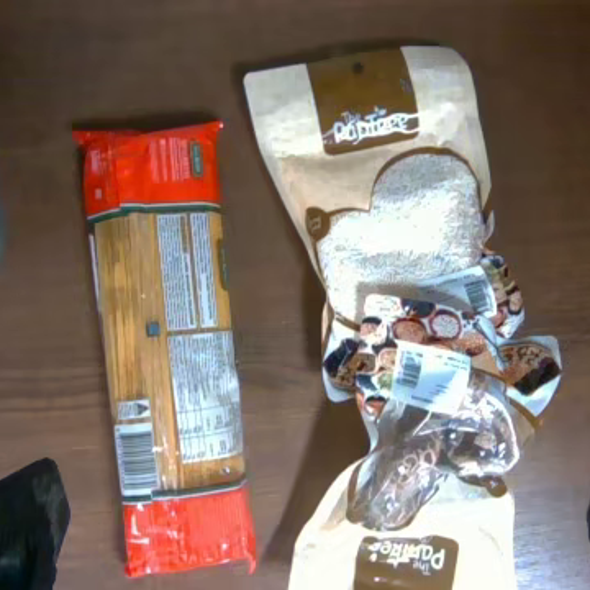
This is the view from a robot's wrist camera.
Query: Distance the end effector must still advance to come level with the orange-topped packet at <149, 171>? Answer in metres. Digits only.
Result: 0.269
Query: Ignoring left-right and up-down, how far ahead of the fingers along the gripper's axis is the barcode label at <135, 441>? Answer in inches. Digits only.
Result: 7.5
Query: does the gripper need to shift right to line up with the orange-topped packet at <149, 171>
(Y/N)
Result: N
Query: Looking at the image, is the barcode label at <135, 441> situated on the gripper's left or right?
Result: left
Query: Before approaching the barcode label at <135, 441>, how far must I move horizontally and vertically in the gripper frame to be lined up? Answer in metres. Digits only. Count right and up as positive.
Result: [-0.122, -0.150]
